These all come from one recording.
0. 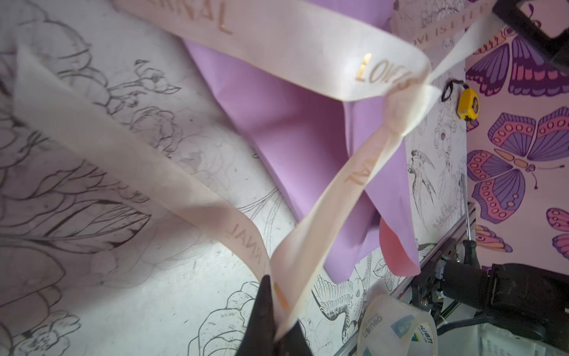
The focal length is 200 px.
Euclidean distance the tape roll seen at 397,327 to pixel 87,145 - 33.1cm
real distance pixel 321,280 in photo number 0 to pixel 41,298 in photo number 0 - 20.5cm
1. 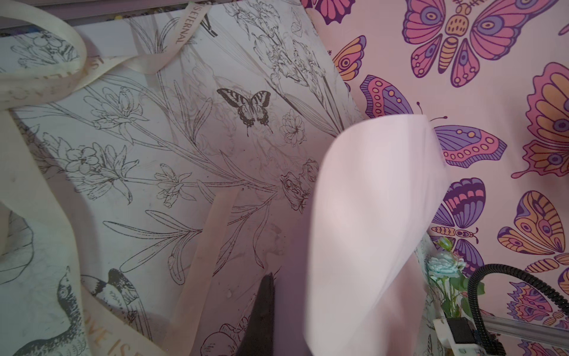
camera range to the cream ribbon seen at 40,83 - 14.8cm
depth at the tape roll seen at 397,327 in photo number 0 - 23.4cm
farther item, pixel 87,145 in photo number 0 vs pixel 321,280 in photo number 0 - Pixel 321,280 in photo number 0
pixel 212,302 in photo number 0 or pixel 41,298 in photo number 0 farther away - Pixel 212,302 in photo number 0
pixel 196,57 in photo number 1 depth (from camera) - 24.8cm
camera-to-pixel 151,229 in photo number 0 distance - 12.2cm
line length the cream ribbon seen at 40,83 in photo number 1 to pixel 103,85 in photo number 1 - 3.9cm
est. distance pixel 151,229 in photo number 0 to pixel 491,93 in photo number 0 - 75.3cm
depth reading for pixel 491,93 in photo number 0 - 49.5cm
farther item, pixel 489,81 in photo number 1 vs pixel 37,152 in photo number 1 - Pixel 489,81 in photo number 1
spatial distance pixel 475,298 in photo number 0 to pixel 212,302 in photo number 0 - 42.8cm
